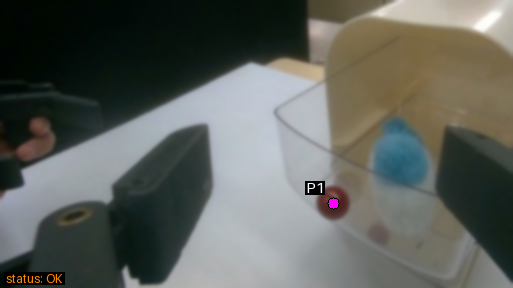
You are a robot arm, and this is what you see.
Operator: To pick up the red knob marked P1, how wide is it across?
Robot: 1.6 centimetres
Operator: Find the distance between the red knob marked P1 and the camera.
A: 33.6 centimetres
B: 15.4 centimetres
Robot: B
